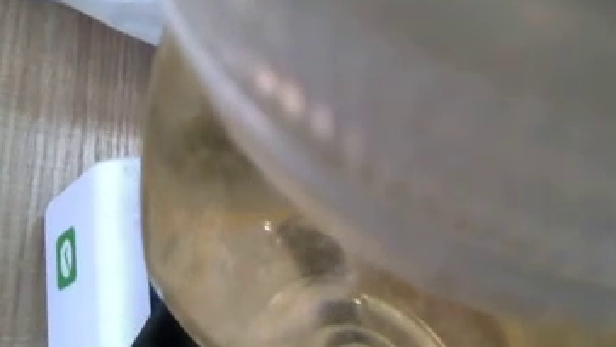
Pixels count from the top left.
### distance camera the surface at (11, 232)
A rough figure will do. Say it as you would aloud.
Eight inches

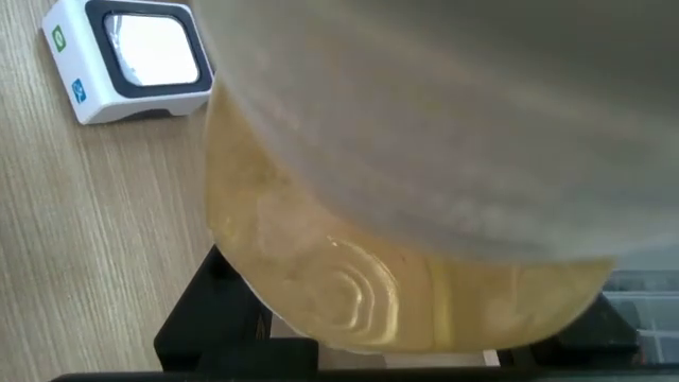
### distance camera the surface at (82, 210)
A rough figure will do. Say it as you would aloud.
Twelve inches

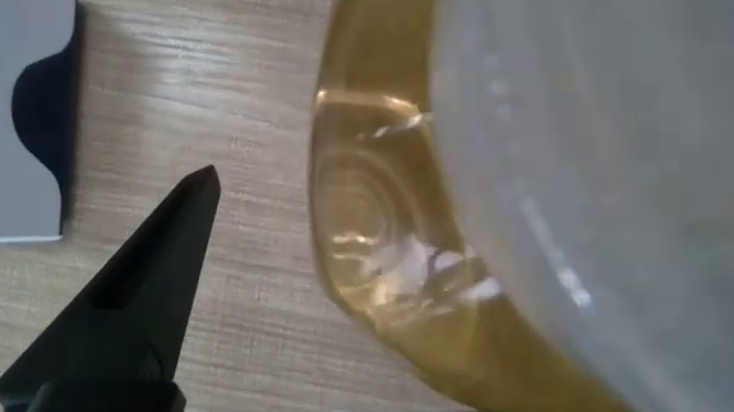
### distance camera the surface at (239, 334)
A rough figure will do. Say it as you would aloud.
Seven inches

